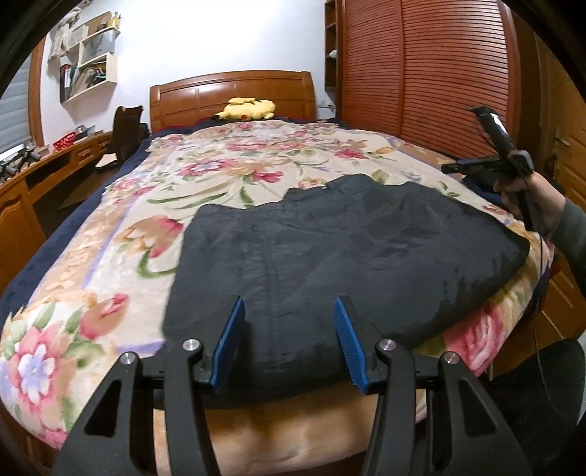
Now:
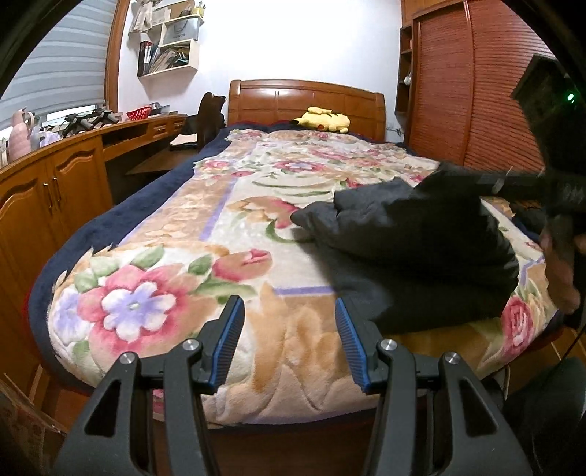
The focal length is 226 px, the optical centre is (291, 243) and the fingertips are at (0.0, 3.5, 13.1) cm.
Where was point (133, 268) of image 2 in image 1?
[34, 330]
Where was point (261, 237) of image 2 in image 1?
[131, 274]
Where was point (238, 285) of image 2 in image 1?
[93, 344]
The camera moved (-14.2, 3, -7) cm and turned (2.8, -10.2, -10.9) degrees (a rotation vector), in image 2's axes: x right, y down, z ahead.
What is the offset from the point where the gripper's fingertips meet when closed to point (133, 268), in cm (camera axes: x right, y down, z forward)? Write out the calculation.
Match in image 1: (34, 330)
Lens distortion: too large to triangulate
Estimated depth: about 26.6 cm
Right of the camera: about -22.7 cm
Down from the camera: about 3.7 cm
Offset = (right, down, depth) - fingertips = (-22.7, 3.7, 26.6) - (0.0, 3.5, 13.1) = (-22.7, 0.2, 13.5) cm
Between the fingers? no
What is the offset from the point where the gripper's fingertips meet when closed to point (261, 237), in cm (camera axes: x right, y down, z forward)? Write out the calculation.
Match in image 1: (131, 274)
Lens distortion: too large to triangulate
Estimated depth: about 37.4 cm
Right of the camera = (x - centre x) * depth / focal length = (261 - 291) * 37.4 / 226 = -5.0 cm
Down from the camera = (y - centre y) * depth / focal length = (237 - 243) * 37.4 / 226 = -1.0 cm
Offset = (right, down, depth) - fingertips = (-5.0, -1.0, 37.4) - (0.0, 3.5, 13.1) = (-5.0, -4.5, 24.3) cm
Between the fingers? no
